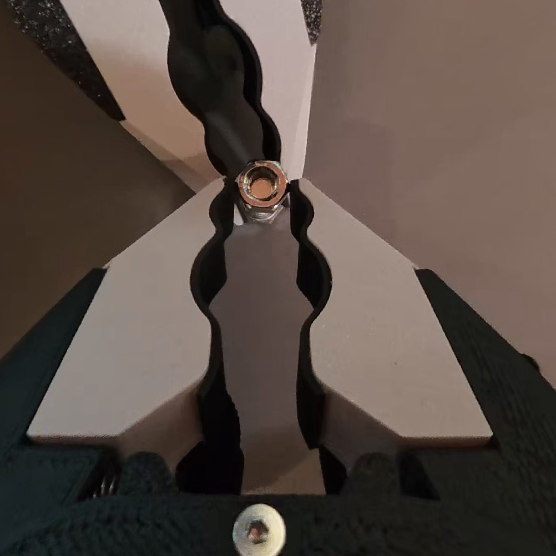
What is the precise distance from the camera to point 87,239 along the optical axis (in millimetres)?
184

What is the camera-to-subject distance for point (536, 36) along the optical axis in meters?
0.192

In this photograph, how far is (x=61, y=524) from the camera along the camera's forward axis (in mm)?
54

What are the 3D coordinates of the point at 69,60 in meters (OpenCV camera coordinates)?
(-0.060, -0.063, 0.119)

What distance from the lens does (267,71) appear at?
13.7cm

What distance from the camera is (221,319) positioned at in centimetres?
18.9

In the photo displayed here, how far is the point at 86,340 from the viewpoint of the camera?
3.17 inches

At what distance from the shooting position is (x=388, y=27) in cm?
18.8

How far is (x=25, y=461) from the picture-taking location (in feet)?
0.209

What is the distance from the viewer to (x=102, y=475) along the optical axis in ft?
0.211

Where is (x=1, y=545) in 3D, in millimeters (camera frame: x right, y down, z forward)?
(-32, 30, 55)

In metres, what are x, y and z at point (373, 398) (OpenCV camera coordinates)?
(0.015, 0.018, 0.073)
